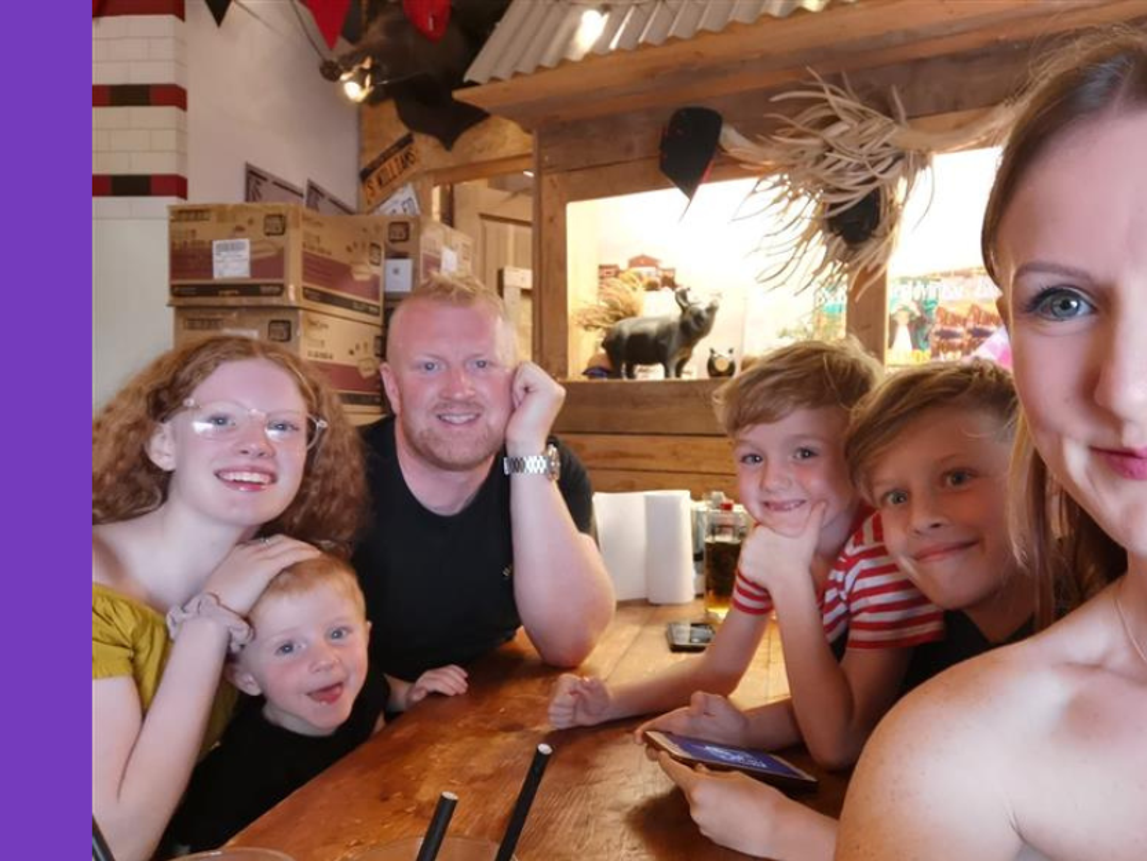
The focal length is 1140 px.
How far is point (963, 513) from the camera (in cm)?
98.7
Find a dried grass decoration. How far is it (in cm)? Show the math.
Location: (843, 179)
Opposite edges: (758, 250), (1015, 99)
Apparent span = sqrt((1015 - 758)**2 + (250 - 99)**2) = 298 px
True span ~ 55.8 cm
Depth = focal length * true span / apparent span = 1140 * 55.8 / 298 = 213.5 cm
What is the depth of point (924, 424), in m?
1.01
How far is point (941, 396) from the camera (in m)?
1.03
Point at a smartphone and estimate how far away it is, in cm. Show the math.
Location: (731, 759)
Opposite edges: (643, 737), (814, 781)
Apparent span = sqrt((814 - 643)**2 + (781 - 737)**2) = 177 px
True span ~ 14.4 cm
Depth = focal length * true span / apparent span = 1140 * 14.4 / 177 = 92.7 cm
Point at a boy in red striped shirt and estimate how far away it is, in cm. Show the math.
Location: (792, 576)
Opposite edges: (764, 748), (832, 346)
Apparent span = sqrt((832 - 764)**2 + (748 - 346)**2) = 408 px
True span ~ 40.3 cm
Depth = focal length * true span / apparent span = 1140 * 40.3 / 408 = 112.6 cm
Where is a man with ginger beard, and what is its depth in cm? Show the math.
Location: (472, 498)
Opposite edges: (445, 280), (489, 650)
Apparent span = sqrt((489 - 445)**2 + (650 - 280)**2) = 373 px
True span ~ 46.3 cm
Depth = focal length * true span / apparent span = 1140 * 46.3 / 373 = 141.5 cm
